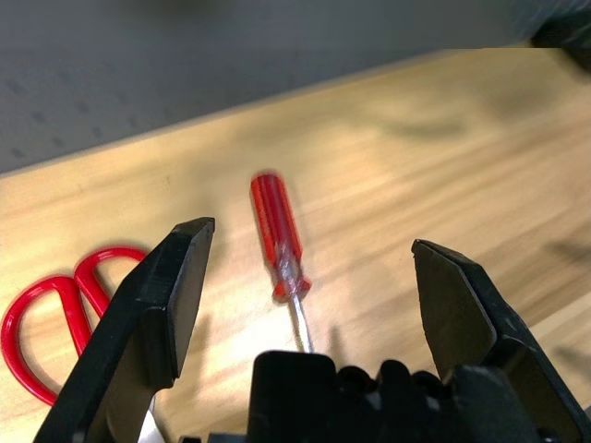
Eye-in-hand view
depth from camera for pixel (x=426, y=358)
Measure in cm. Round it. Leave out the unit.
21
Say how far pixel (x=426, y=358) is from pixel (x=460, y=197). Measure in cm. Round it. Leave out the unit.
11
whether pixel (x=460, y=197) is farther from the viewer than pixel (x=542, y=46)
No.
What's the z-distance of pixel (x=226, y=370) from the camera (cm)? Round it. Leave out the unit.
21
distance from pixel (x=226, y=370) to pixel (x=223, y=88) (cm)? Round it. Leave out the unit.
18
